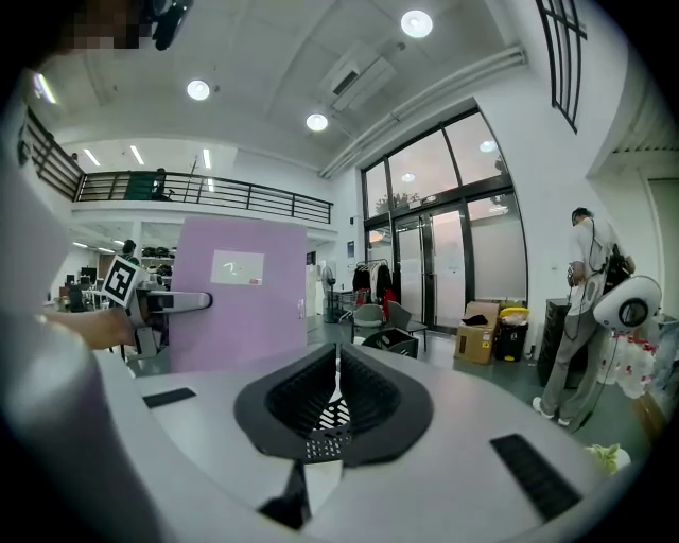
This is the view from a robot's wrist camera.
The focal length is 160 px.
Okay, the spot at (455, 158) versus the spot at (222, 141): which one's closer to the camera?
The spot at (455, 158).
Checking: how far is the spot at (447, 241) from my camera right now (cm)?
272 cm.
Looking at this photo, what's the depth of the spot at (348, 329) (cm)?
368 cm.
Range to the spot at (370, 124) (cm)?
358 cm.
Give the depth of the spot at (386, 137) relative to the camera. (Unit: cm)
343 cm.
